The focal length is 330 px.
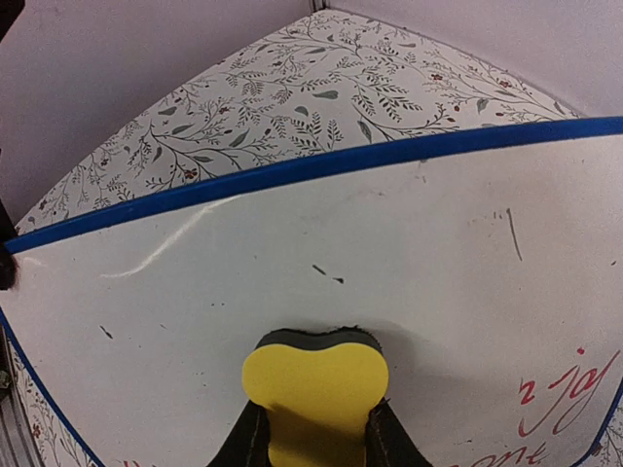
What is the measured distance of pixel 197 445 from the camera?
11.8 centimetres

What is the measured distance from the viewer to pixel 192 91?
434 millimetres

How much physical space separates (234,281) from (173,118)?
392mm

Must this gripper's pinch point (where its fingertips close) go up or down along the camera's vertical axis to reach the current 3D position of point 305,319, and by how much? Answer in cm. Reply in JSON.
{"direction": "up", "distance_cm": 2.6}

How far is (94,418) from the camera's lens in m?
0.119

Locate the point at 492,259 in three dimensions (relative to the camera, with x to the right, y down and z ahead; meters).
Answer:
(0.054, 0.008, 0.090)

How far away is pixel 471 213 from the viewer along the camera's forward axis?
3.38 inches

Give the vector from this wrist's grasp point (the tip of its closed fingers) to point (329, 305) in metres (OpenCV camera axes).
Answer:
(0.003, -0.031, 0.002)

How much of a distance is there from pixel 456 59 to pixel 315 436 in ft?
1.536

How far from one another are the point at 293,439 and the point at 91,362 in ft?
0.294

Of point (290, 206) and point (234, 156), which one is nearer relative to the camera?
point (290, 206)

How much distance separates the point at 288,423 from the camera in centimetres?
7.9

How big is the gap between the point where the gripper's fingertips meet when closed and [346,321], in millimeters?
27

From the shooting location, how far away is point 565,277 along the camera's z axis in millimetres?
91

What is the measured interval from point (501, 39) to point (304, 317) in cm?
47.3

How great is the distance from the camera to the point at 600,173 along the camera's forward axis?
8.0cm

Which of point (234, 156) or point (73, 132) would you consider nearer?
point (234, 156)

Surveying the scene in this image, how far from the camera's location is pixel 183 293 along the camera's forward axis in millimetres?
96

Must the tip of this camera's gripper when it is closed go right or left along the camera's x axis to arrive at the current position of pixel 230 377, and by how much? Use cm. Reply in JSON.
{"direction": "left", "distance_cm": 3.0}

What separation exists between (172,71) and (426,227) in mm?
518

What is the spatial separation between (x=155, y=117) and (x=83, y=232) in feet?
1.294

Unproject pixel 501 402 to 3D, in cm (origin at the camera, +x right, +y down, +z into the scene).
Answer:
(7.6, 6.9, 10.7)

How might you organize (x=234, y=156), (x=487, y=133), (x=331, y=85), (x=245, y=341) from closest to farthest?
(x=487, y=133), (x=245, y=341), (x=234, y=156), (x=331, y=85)

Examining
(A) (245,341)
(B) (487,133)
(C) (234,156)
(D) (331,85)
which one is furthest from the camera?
(D) (331,85)

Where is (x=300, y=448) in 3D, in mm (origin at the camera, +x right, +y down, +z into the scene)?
(-4, 62, 81)

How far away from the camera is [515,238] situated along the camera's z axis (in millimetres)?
88

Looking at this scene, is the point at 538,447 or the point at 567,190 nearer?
the point at 567,190
